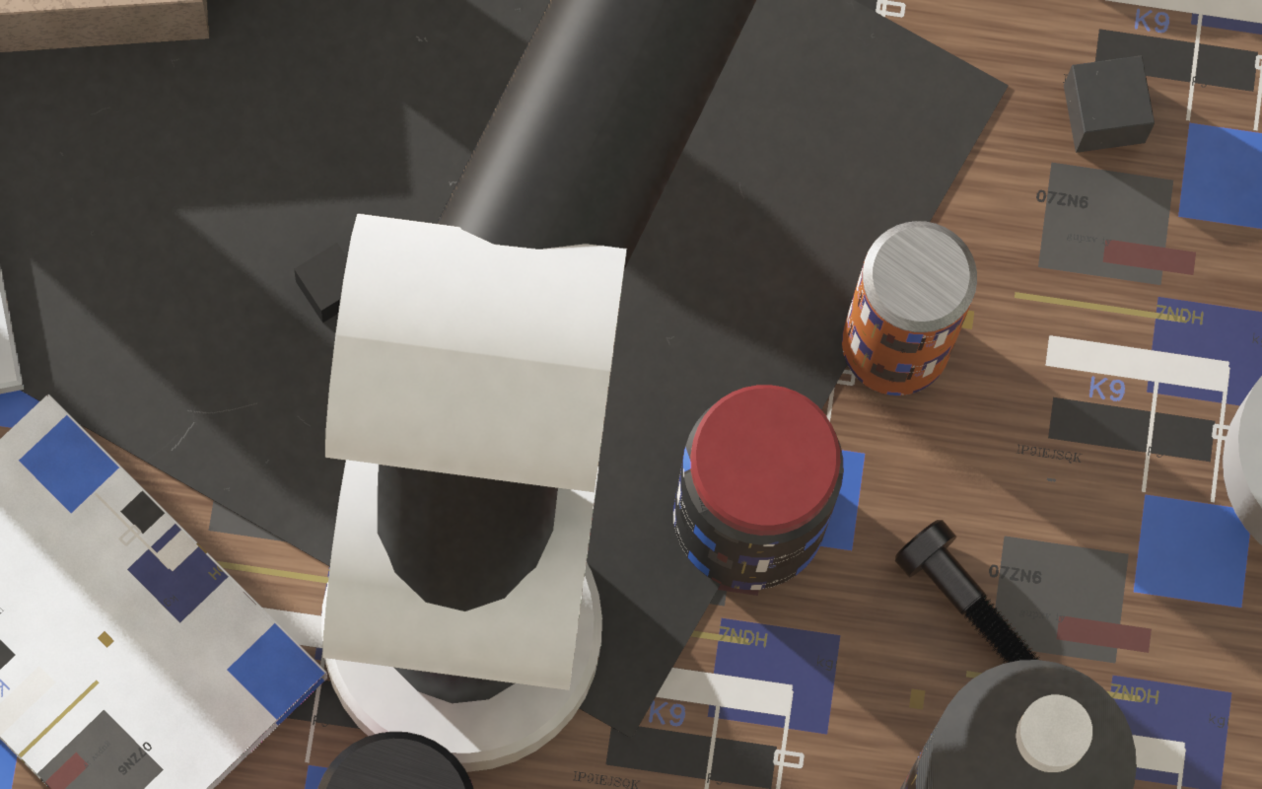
Operator: Between the bottle at (1028, 734) and the can at (908, 308), what's the distance? Roughly is fine.
Robot: Roughly 0.3 meters in a straight line.
Operator: Less than 1.1 meters between the lens and the bottle at (1028, 734)? Reply YES or NO.
Robot: NO
Operator: From the camera, how far is the bolt at (960, 589)? Roughly is fine.
Robot: I'd say 2.3 meters.
Operator: From the camera, how far is the block at (1108, 104)? Roughly is fine.
Robot: Somewhere near 2.3 meters.
Operator: Along the viewing direction, how far away is the can at (908, 308)? Roughly is fine.
Robot: Maybe 2.2 meters.
Operator: Tell me which of point (364, 32) and point (461, 325) is more distant from the lens.
Robot: Point (364, 32) is the more distant one.
